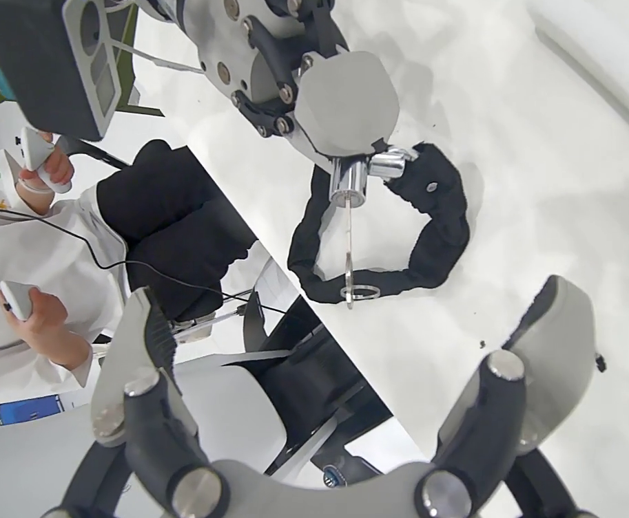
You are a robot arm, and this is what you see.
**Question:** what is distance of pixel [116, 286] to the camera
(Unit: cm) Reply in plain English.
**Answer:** From the lens, pixel [116, 286] is about 75.2 centimetres away.

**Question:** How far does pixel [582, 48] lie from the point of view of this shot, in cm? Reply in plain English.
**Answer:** Pixel [582, 48] lies at roughly 14.1 centimetres from the camera.

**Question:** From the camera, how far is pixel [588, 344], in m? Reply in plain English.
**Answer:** The distance from the camera to pixel [588, 344] is 0.079 metres.

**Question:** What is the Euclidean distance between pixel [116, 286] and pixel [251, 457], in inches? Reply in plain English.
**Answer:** The actual distance between pixel [116, 286] and pixel [251, 457] is close to 21.4 inches.

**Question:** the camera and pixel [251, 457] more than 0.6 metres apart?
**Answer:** No.

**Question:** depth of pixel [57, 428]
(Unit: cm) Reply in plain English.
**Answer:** The distance from the camera to pixel [57, 428] is 31.2 centimetres.

